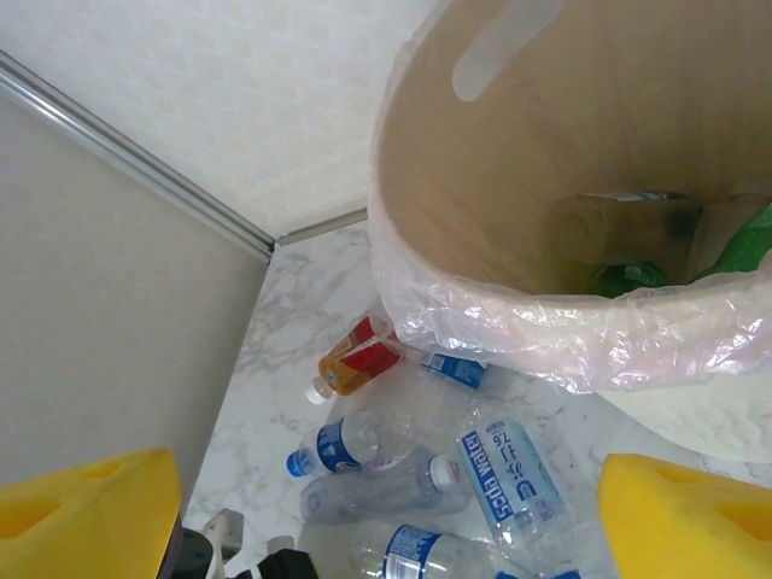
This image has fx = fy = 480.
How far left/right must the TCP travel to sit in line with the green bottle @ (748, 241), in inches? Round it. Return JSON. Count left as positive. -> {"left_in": -9}
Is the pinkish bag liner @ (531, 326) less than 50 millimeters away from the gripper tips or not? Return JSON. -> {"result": false}
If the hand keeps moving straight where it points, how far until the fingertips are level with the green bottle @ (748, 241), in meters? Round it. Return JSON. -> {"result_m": 0.21}
